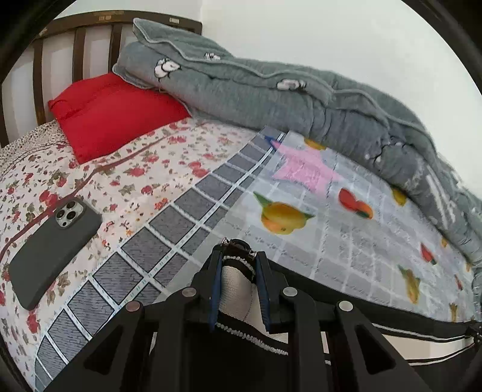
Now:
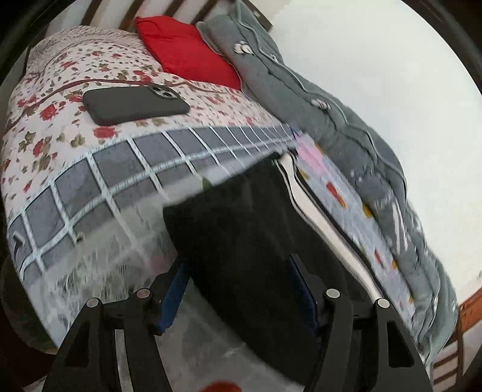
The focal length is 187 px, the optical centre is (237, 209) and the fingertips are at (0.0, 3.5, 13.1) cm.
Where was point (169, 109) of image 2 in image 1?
[72, 246]
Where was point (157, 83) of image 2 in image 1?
[65, 195]
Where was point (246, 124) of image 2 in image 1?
[190, 182]
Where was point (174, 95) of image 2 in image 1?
[81, 207]
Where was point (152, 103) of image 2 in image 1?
[53, 250]
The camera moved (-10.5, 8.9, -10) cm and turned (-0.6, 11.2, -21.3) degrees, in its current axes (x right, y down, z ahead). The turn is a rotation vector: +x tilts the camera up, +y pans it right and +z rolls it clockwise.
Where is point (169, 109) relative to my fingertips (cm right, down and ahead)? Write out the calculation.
Match in image 1: (72, 246)
Lens distortion: too large to triangulate
Estimated depth ~ 18.1 cm
Right of the camera ~ -7.8 cm
Down from the camera ~ -11.5 cm
From the fingertips = (right, down, depth) - fingertips = (-7.8, -11.5, 18.1) - (0.0, 3.5, 13.1) = (-7.8, -15.0, 5.0) cm
If I closed now, would that point be between the fingertips? no
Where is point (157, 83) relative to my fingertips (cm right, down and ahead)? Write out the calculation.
Match in image 1: (65, 195)
Lens distortion: too large to triangulate
Estimated depth ~ 20.8 cm
Right of the camera ~ -11.8 cm
Down from the camera ~ -18.5 cm
From the fingertips = (right, down, depth) - fingertips = (-11.8, -18.5, 20.8) - (0.0, 3.5, 13.1) = (-11.8, -22.0, 7.7) cm
If I closed now, would that point be between the fingertips? no
